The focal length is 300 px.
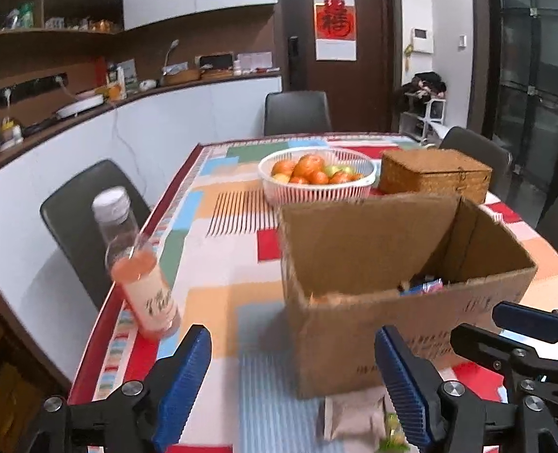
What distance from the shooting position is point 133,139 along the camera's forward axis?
154.2 centimetres

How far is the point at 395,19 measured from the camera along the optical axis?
70.74 inches

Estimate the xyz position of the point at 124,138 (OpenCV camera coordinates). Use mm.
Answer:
(-845, -496, 1436)

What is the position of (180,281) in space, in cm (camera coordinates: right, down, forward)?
(-15.7, 8.5, 44.8)

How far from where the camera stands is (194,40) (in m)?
1.818

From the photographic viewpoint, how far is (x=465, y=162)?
2.006 ft

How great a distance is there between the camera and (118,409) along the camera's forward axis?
0.206ft

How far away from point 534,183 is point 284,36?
197.9cm

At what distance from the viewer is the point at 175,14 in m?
1.477

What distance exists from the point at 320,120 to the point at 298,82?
0.793m

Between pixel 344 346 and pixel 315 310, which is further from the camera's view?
pixel 344 346

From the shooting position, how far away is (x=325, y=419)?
9.22 inches

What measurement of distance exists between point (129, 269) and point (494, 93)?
2.125 meters

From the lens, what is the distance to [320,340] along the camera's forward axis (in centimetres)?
20.7

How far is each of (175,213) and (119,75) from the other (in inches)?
53.60

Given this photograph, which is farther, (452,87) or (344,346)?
(452,87)

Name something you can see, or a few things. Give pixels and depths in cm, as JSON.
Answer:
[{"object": "patchwork tablecloth", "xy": [219, 302], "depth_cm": 40.6}, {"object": "fruit basket", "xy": [318, 183], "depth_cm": 56.7}]
